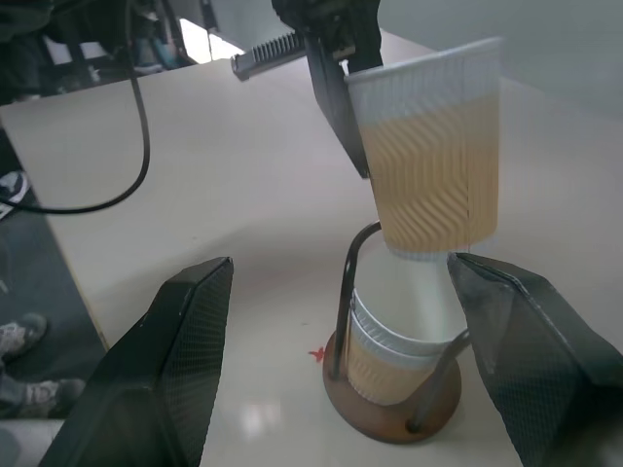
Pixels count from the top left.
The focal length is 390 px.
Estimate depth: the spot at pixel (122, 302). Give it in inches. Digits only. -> 14
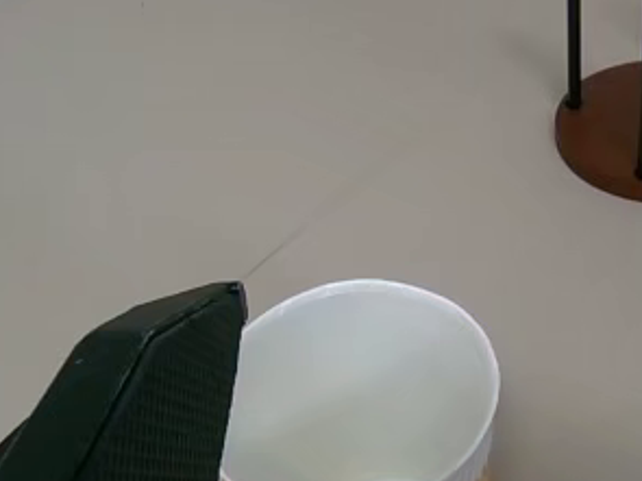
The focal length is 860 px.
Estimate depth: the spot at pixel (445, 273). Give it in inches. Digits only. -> 13
